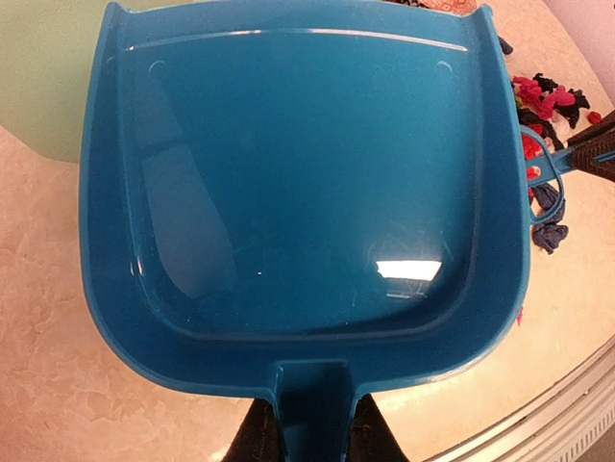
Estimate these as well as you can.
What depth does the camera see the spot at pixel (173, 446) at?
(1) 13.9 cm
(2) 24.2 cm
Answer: 2
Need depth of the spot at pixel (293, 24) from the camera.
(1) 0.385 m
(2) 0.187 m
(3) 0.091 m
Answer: 3
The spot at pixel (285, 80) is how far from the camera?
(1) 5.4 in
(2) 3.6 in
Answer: 2
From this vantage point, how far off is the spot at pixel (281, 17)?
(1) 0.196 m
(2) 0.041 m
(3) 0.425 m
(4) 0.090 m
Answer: 4
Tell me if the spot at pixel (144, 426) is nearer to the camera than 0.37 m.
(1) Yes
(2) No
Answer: 1
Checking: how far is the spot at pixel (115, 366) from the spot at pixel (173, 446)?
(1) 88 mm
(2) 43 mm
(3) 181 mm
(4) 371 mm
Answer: 1
